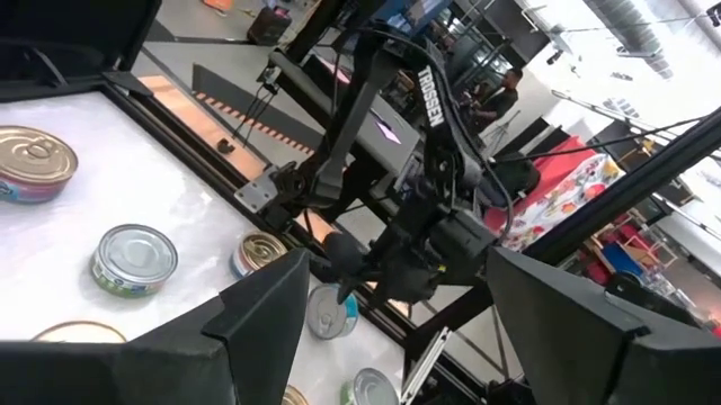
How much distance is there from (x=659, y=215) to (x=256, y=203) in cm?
508.7

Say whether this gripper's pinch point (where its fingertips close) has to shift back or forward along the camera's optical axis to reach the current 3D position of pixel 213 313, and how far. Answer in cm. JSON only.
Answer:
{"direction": "back", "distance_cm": 4.3}

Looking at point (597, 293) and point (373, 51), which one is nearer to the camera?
point (597, 293)

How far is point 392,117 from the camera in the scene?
4.526ft

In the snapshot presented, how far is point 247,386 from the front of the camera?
6.6 cm

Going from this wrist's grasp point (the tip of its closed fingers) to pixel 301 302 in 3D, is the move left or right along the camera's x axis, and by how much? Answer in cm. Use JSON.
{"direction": "left", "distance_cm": 2.7}

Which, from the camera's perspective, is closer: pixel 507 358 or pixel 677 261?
pixel 507 358

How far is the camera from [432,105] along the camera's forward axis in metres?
0.49

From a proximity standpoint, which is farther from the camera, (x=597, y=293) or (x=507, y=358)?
(x=507, y=358)

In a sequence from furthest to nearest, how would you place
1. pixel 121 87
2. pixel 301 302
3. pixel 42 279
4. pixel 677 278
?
1. pixel 677 278
2. pixel 121 87
3. pixel 42 279
4. pixel 301 302

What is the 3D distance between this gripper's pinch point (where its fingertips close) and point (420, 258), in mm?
362

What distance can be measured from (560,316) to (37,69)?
0.72m

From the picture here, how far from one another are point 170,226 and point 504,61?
465.6cm

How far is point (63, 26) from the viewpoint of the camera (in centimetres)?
137.8

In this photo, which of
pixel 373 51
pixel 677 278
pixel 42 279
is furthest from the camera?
pixel 677 278

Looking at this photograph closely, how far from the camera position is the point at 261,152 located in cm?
277.2

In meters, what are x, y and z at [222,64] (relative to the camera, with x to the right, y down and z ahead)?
(-1.275, -1.282, 3.281)

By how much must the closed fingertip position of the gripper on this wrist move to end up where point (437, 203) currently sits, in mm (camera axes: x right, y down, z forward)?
(83, -23, 350)

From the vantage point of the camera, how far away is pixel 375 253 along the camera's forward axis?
49.9 centimetres

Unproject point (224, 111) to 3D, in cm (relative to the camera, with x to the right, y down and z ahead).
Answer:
(-105.6, -71.9, 276.8)

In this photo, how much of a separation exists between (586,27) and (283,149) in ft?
11.80

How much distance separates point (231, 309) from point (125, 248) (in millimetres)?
438

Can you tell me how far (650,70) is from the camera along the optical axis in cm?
353.7

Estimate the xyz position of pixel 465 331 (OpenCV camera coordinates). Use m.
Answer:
(0.882, 1.080, 3.140)

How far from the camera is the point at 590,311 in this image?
0.07 metres

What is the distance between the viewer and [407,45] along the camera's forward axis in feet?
1.71

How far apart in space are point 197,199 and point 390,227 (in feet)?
1.11
